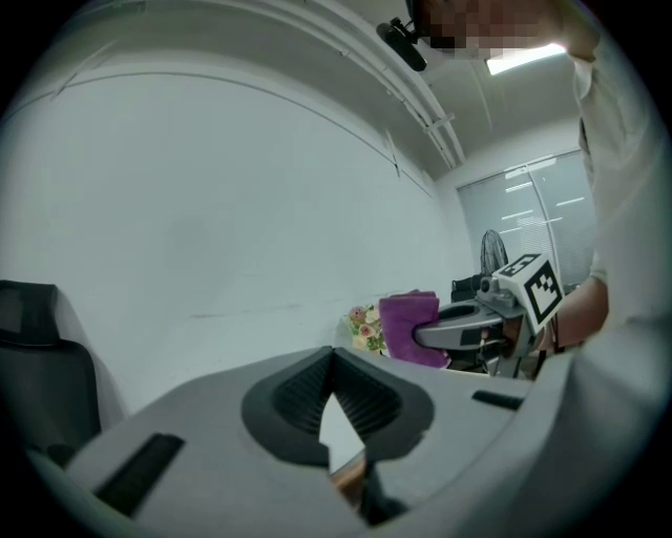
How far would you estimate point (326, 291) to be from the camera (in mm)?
602

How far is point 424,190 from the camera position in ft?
5.48

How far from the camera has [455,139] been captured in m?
1.40

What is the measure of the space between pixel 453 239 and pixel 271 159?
2475 mm

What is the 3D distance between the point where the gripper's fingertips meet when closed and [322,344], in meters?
0.51

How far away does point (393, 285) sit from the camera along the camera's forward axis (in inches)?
35.26

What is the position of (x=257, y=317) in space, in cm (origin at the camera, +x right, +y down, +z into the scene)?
(-23.9, 14.7, 43.6)

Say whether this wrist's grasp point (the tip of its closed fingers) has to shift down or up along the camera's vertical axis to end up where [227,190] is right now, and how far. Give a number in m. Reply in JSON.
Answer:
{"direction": "up", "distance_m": 0.308}

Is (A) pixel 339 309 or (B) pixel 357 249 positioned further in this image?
(B) pixel 357 249

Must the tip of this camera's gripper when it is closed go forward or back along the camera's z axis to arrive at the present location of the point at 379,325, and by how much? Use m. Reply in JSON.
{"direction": "forward", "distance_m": 0.343}

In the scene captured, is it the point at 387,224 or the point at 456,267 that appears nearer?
the point at 387,224

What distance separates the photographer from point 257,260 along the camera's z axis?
46.3 centimetres

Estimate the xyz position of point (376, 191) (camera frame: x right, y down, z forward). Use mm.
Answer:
(254, -503, 953)

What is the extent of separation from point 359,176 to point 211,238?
0.84 metres

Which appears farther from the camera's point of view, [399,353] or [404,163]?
[404,163]

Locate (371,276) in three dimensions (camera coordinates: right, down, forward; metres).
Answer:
(0.170, 0.039, 0.781)

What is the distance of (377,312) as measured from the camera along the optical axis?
17.70 inches

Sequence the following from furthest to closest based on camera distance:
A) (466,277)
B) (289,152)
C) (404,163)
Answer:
(466,277)
(404,163)
(289,152)

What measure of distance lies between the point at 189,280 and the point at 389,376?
0.50 metres

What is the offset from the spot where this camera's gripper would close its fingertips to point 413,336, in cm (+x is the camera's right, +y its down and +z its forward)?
(8.0, 2.6, 5.6)

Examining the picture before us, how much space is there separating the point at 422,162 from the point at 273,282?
9.043 feet

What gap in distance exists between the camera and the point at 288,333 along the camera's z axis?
486 millimetres

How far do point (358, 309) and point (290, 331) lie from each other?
0.24 metres

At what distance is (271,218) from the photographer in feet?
1.67

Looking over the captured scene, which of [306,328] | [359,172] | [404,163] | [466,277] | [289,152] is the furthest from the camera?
[466,277]

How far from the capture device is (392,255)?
934 mm

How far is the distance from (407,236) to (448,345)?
1106 mm
